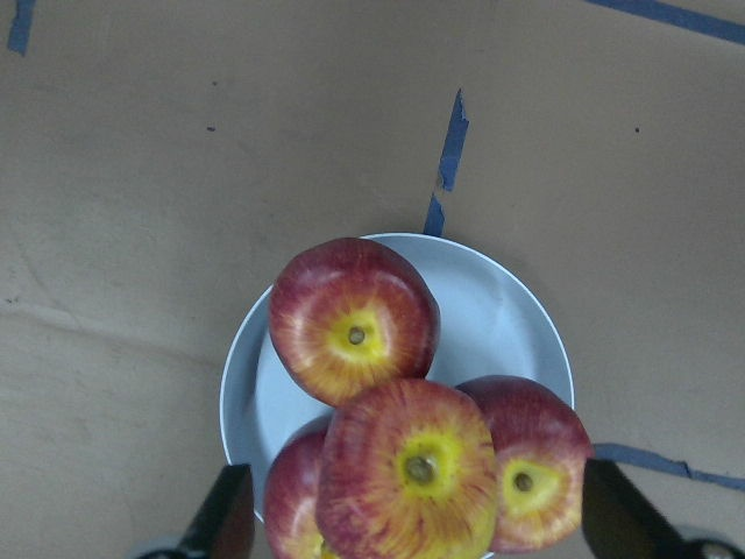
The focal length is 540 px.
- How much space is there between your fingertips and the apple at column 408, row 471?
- Close to 0.015 meters.
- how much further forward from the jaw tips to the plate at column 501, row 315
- Around 0.129 meters to go.
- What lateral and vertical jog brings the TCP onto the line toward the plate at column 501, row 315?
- The move is 0.053 meters to the right and 0.027 meters up.
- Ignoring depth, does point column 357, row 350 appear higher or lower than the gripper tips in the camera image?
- In the camera image, point column 357, row 350 appears higher than the gripper tips.
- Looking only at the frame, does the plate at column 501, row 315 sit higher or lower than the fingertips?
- In the frame, the plate at column 501, row 315 appears higher than the fingertips.
